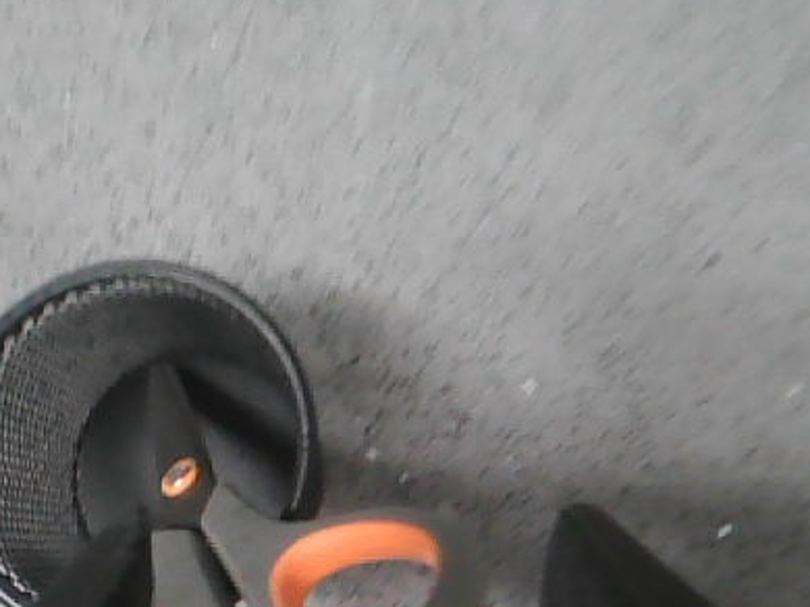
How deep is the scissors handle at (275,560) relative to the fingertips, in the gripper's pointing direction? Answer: Something like 2.9 in.
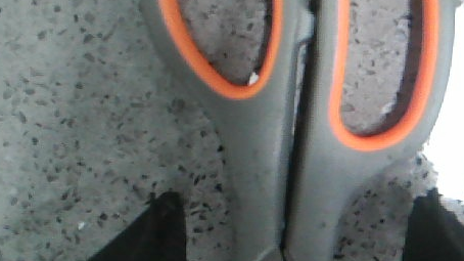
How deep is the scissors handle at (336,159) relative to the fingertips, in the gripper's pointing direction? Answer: Something like 0.5 in.
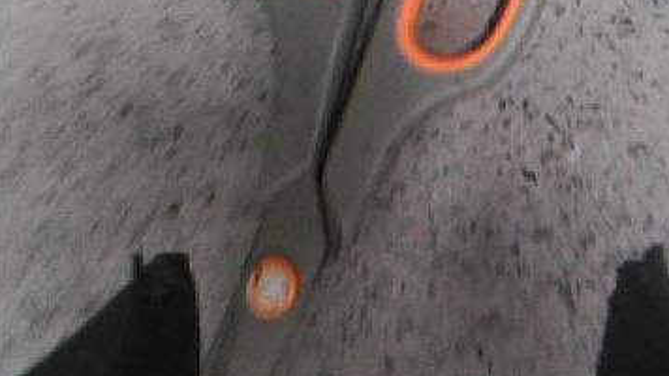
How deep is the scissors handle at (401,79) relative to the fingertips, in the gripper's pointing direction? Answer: Something like 3.3 in.
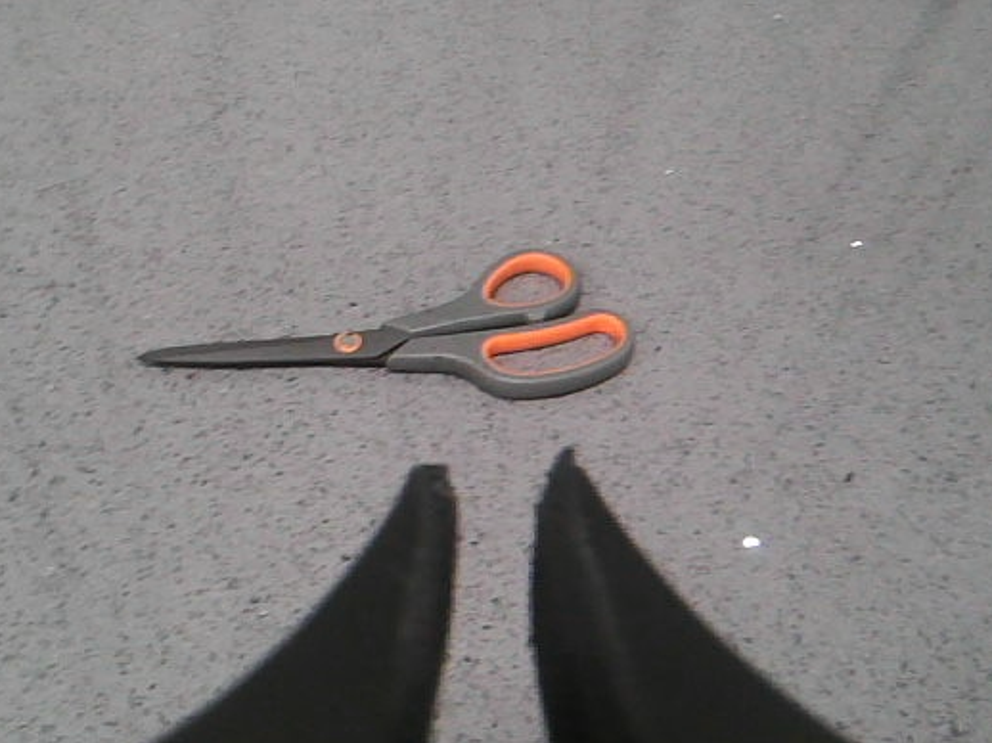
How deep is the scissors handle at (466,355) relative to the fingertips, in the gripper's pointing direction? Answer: Something like 9.7 in.
